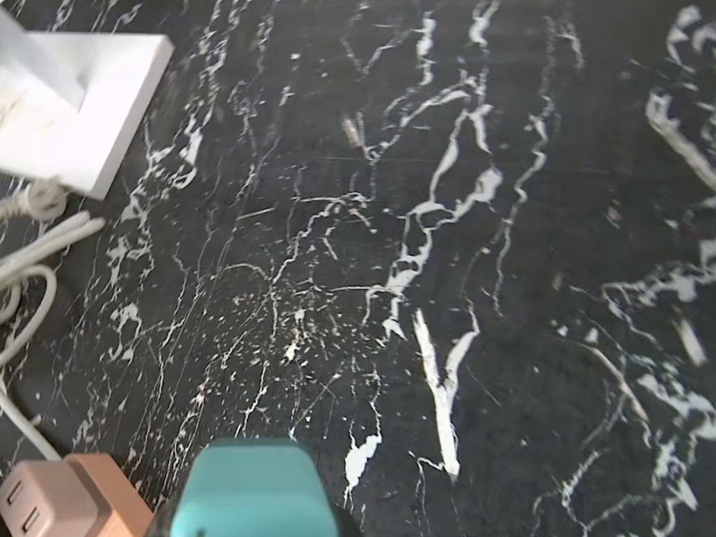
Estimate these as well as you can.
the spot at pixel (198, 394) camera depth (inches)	11.5
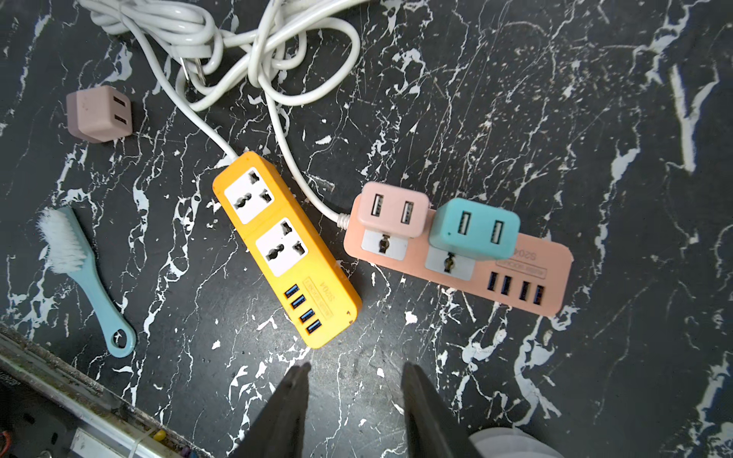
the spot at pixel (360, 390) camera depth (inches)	8.7
